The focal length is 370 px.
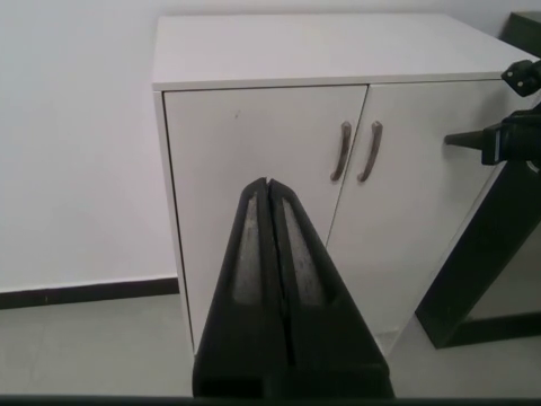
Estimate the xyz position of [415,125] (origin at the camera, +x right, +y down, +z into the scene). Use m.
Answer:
(0.185, -0.100, 0.494)

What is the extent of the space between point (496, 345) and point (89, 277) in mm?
1129

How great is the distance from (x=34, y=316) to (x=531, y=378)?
1.33m

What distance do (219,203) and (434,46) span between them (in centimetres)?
36.8

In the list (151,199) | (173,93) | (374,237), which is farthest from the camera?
(151,199)

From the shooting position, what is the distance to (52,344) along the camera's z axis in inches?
35.79

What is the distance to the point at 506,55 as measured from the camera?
0.52 metres

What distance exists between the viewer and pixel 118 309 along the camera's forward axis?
992 millimetres

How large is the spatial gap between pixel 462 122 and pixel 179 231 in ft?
1.34

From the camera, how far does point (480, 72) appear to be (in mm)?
465

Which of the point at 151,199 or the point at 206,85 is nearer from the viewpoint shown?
the point at 206,85

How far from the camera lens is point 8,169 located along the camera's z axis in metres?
0.69

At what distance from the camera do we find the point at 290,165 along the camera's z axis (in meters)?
0.49

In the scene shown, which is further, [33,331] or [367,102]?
[33,331]

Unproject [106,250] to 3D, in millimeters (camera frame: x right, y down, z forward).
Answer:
(-412, 120, 894)

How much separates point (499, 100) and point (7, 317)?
1187 millimetres

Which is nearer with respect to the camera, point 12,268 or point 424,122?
point 424,122

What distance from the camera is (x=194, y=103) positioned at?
397 millimetres

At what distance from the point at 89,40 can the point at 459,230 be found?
698 millimetres

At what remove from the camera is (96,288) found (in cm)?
96.6

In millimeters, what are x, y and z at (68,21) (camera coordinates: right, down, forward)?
(-319, -286, 556)

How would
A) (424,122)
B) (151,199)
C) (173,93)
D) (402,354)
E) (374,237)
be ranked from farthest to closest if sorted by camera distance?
(402,354), (151,199), (374,237), (424,122), (173,93)

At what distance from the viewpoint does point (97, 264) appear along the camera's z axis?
922 millimetres
